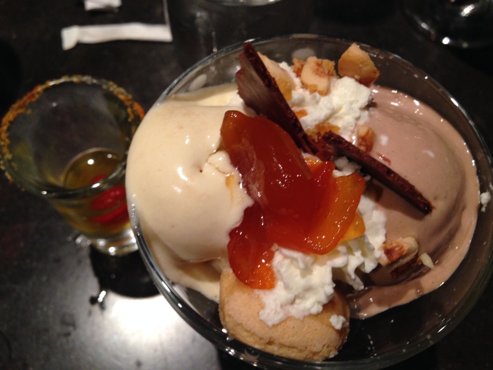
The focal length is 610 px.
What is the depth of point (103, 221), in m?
0.26
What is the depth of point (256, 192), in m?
0.21
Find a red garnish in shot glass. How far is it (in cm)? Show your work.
Location: (110, 203)
Endpoints: (104, 175), (113, 222)
Size in pixels = sqrt((113 - 104)^2 + (222 - 175)^2) = 48 px
True size ≈ 2.0 cm
Depth = focal length * true size / size in pixels = 610 * 2.0 / 48 = 25.4 cm
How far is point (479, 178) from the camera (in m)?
0.23
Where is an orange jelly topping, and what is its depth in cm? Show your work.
Location: (284, 199)
Endpoints: (253, 118), (305, 252)
Size in pixels = sqrt((305 - 253)^2 + (252 - 118)^2) = 144 px
True size ≈ 4.8 cm
Depth = focal length * true size / size in pixels = 610 * 4.8 / 144 = 20.3 cm
